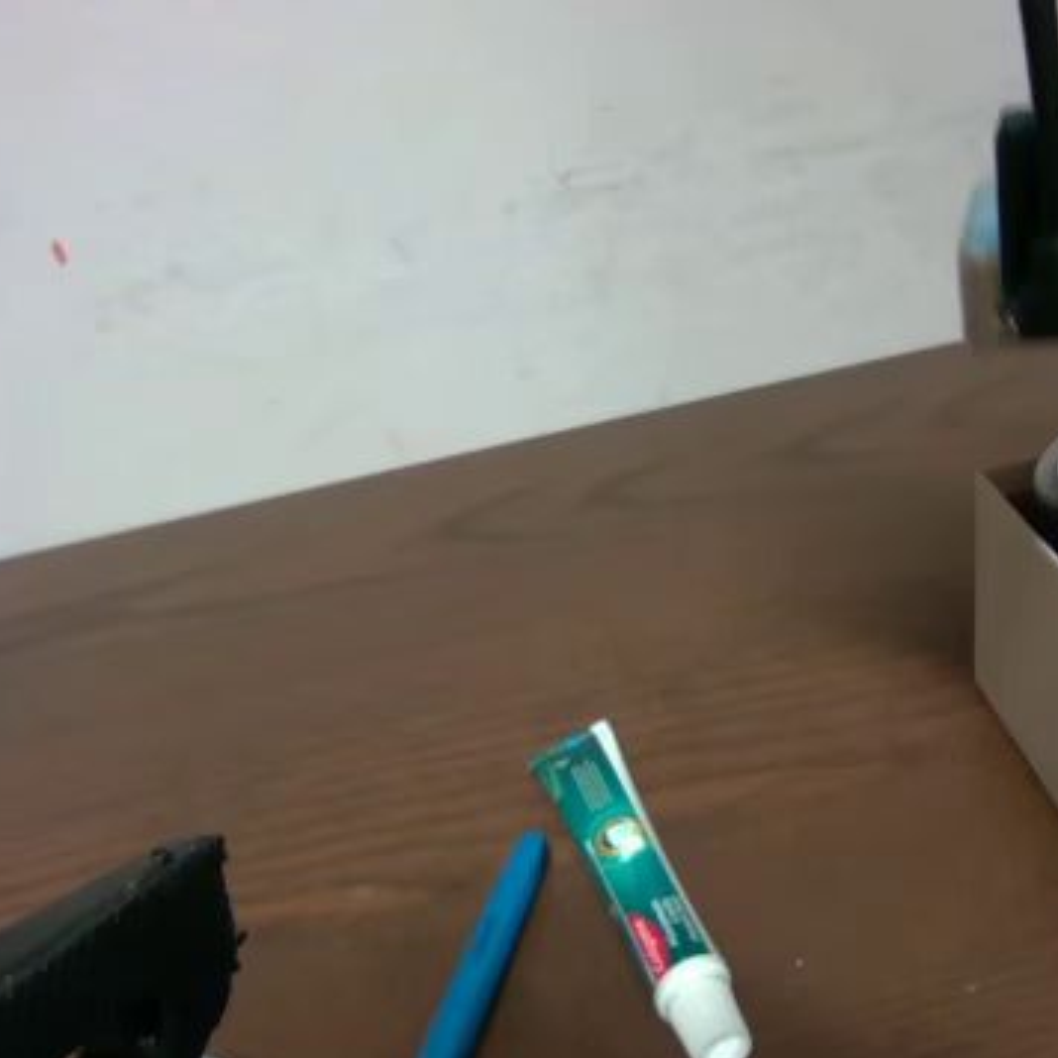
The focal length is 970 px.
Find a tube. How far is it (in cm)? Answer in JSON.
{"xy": [583, 774], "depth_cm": 33.4}
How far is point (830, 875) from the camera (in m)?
0.300
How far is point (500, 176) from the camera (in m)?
0.543
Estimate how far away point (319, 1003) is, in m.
0.289
